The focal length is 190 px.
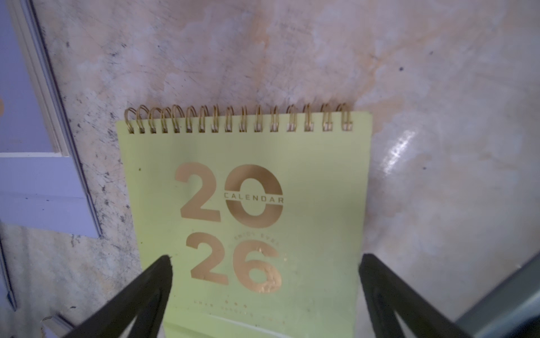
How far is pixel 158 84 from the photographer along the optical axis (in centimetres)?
12.4

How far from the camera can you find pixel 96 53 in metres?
0.130

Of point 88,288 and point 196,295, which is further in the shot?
point 88,288

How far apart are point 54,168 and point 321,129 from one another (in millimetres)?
223

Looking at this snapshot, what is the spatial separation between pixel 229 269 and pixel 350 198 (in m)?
0.087

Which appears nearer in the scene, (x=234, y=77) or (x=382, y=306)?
(x=382, y=306)

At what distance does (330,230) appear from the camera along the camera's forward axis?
0.333ft

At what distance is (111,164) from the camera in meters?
0.152

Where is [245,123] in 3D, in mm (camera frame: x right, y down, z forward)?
(-10, -19, 102)

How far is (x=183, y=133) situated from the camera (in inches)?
4.44

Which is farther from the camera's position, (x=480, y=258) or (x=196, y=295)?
(x=196, y=295)

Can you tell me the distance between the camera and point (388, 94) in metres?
0.091

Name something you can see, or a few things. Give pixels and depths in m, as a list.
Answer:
- yellow-green calendar (306, 175): 0.097 m

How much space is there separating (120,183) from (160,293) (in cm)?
10.4

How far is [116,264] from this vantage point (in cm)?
18.3

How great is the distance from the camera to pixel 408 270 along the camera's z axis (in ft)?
0.359

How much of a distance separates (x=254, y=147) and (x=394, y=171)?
0.245ft

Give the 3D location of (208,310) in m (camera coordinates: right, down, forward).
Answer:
(-0.040, 0.100, 0.136)
